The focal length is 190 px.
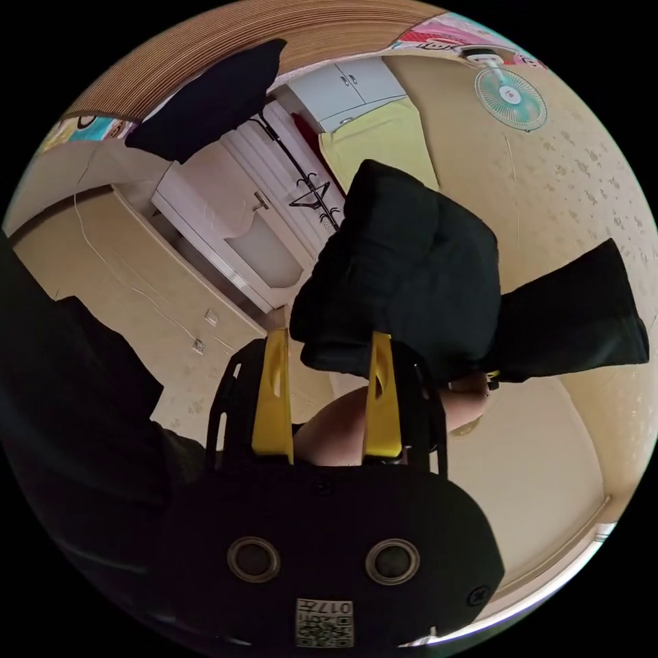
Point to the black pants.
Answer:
(411, 274)

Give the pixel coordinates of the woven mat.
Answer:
(226, 27)

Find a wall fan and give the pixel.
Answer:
(510, 96)

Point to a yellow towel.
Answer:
(377, 136)

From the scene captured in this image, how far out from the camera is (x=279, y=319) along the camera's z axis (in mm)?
2368
